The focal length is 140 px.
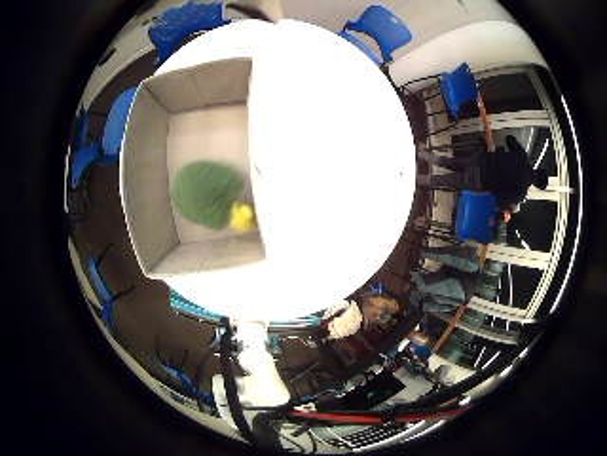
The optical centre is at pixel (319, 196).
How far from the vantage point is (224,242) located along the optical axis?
0.816ft

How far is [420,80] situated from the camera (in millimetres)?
1105

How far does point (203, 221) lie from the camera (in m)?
0.218

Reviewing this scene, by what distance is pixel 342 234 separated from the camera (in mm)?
413

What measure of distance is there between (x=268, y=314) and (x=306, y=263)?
20.8 centimetres

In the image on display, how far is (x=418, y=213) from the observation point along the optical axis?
184.9 cm

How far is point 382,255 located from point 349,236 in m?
0.195

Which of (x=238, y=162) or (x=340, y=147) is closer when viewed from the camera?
(x=238, y=162)

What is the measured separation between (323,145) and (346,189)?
141mm

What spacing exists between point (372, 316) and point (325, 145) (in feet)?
4.501

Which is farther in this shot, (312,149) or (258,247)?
(312,149)

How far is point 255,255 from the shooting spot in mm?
199

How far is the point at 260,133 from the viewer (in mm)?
311

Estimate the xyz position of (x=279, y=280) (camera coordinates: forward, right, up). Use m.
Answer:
(0.338, -0.114, -0.236)

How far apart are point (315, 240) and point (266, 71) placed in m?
0.499

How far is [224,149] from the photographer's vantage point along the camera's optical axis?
27.2cm

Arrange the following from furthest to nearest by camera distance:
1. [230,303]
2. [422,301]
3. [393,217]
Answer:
1. [422,301]
2. [393,217]
3. [230,303]

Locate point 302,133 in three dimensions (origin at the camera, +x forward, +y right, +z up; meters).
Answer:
(0.354, -0.051, 0.156)

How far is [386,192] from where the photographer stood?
1.585 feet

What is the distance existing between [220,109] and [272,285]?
1.538ft

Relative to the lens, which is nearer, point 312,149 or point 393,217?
point 312,149

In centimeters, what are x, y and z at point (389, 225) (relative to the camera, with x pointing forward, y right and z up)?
(50.2, 26.0, -12.1)

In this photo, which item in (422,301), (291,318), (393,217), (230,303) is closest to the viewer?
(230,303)
